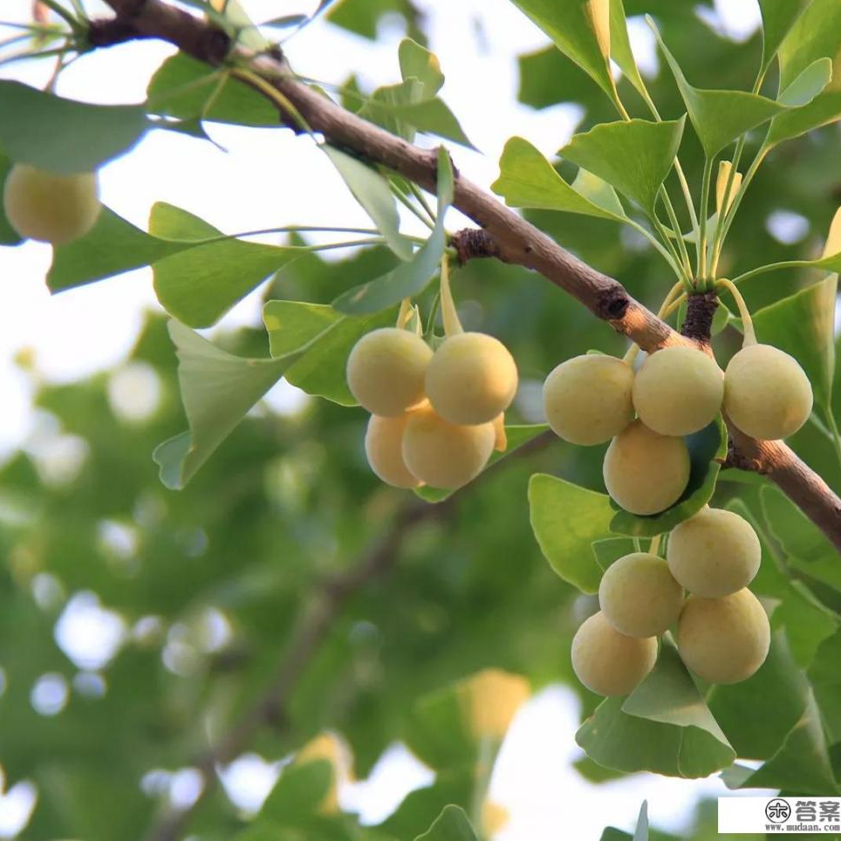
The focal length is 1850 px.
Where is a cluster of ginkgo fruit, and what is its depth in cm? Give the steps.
Pixel: (657, 485)
Edges: (629, 691), (680, 346)
Apparent span = √((680 − 629)² + (691 − 346)²) = 349 px
Physical span ≈ 9.3 cm
Distance from the camera = focal length × physical span ÷ apparent span = 1850 × 9.3 ÷ 349 = 49.3 cm
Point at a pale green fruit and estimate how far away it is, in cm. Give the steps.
Pixel: (724, 637)
Edges: (679, 646), (770, 627)
Apparent span = √((770 − 679)² + (646 − 627)²) = 93 px
Physical span ≈ 2.6 cm
Distance from the camera = focal length × physical span ÷ apparent span = 1850 × 2.6 ÷ 93 = 51.7 cm
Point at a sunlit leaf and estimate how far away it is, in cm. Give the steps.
Pixel: (735, 105)
Edges: (687, 108), (828, 82)
Apparent span = √((828 − 687)² + (108 − 82)²) = 143 px
Physical span ≈ 3.9 cm
Distance from the camera = focal length × physical span ÷ apparent span = 1850 × 3.9 ÷ 143 = 50.5 cm
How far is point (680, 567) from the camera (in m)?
0.505
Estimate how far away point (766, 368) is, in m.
0.479
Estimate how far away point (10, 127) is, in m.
0.454
